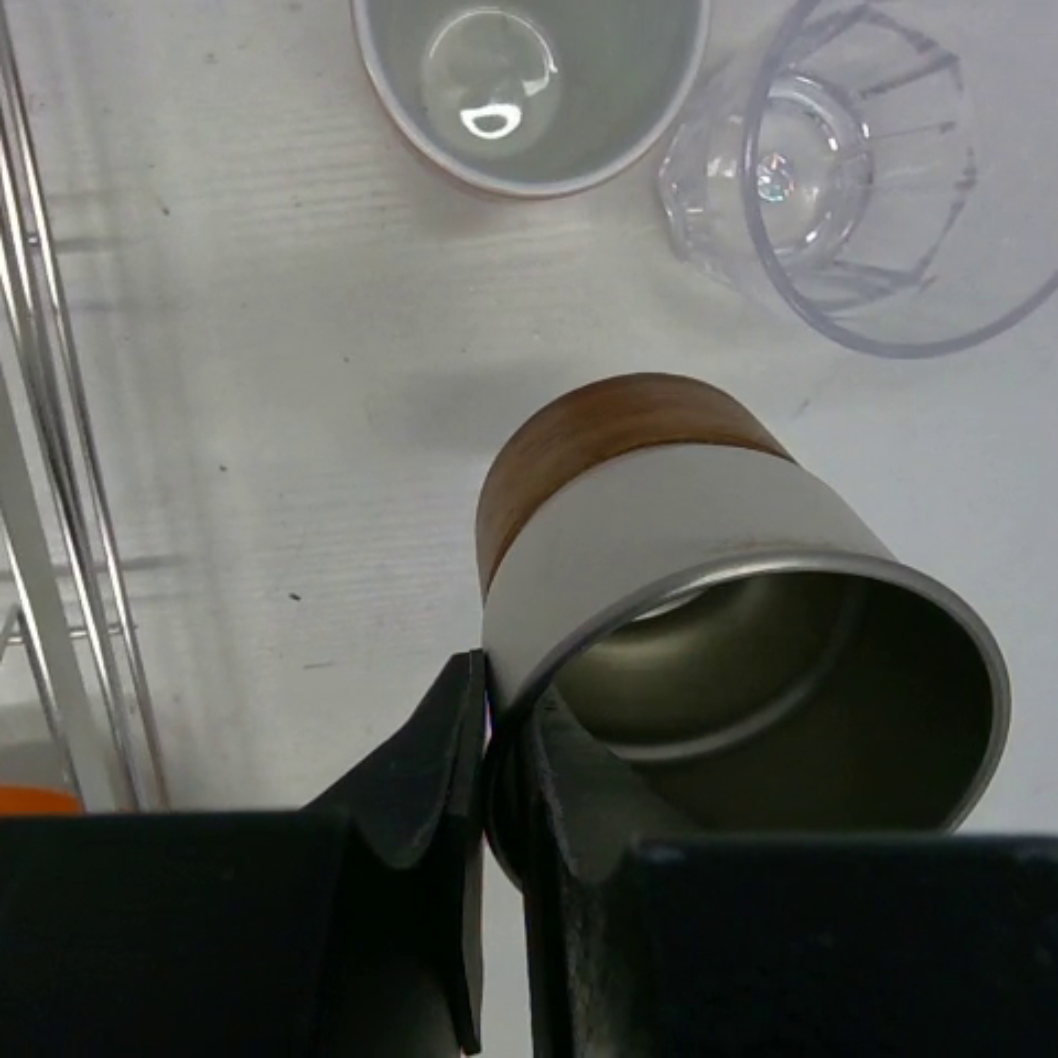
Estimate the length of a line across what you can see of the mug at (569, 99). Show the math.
Real size ≈ 6.0 cm
Edges: (380, 99), (684, 99)
Apparent size = 684 − 380 = 304 px
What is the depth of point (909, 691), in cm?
14.5
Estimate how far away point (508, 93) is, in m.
0.241
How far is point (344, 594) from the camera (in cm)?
28.5
